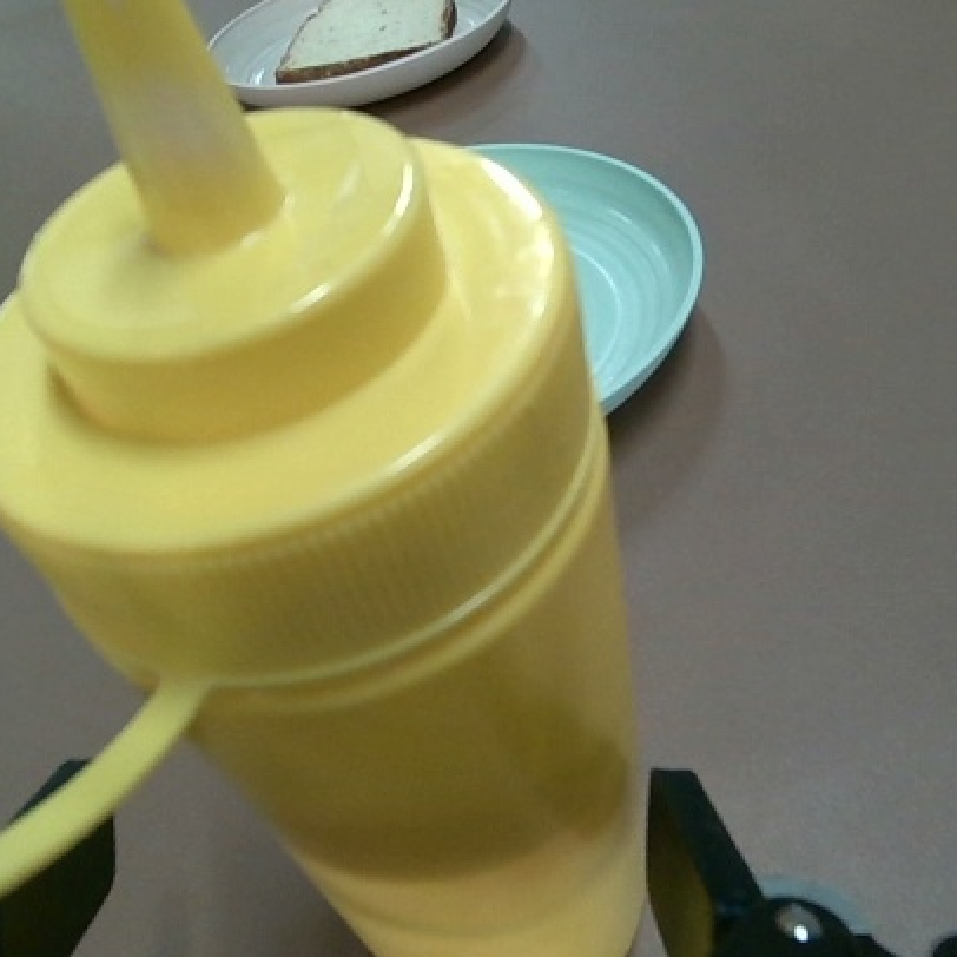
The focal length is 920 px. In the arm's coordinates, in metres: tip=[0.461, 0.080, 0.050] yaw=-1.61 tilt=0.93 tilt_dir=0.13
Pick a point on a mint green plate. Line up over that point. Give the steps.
Mint green plate: pixel (635, 262)
Where the gripper would land: (388, 788)
Offset right in the image ≈ 0.075 m
Offset up in the image ≈ 0.222 m
Image right, in the arm's axes = (cos(yaw), sin(yaw)) = (cos(-1.61), sin(-1.61)) = (-0.039, -0.999)
Image up, in the arm's axes = (-sin(yaw), cos(yaw)) = (0.999, -0.039)
Move = offset right × image right + offset up × image up = 0.075 × (-0.039, -0.999) + 0.222 × (0.999, -0.039) = (0.219, -0.084) m
New position = tip + move = (0.461, 0.080) + (0.219, -0.084) = (0.680, -0.004) m
Length of the move = √(0.219² + (-0.084)²) = 0.235 m
Lined up before the move (within 0.02 m)? 0.235 ≥ 0.02, so no
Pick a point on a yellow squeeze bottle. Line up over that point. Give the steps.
Yellow squeeze bottle: pixel (352, 545)
Where the gripper would land: (388, 788)
Offset right in the image ≈ 0.025 m, ignoring height (the point only appears left of the landing spot because of the viewpoint)
Offset up in the image ≈ -0.029 m, ignoring height (the point only appears above the landing spot because of the viewpoint)
Image right, in the arm's axes = (cos(yaw), sin(yaw)) = (cos(-1.61), sin(-1.61)) = (-0.039, -0.999)
Image up, in the arm's axes = (-sin(yaw), cos(yaw)) = (0.999, -0.039)
Move = offset right × image right + offset up × image up = 0.025 × (-0.039, -0.999) + (-0.029) × (0.999, -0.039) = (-0.030, -0.024) m
New position = tip + move = (0.461, 0.080) + (-0.030, -0.024) = (0.431, 0.056) m
Length of the move = √((-0.030)² + (-0.024)²) = 0.038 m
Lined up before the move (within 0.02 m)? 0.038 ≥ 0.02, so no
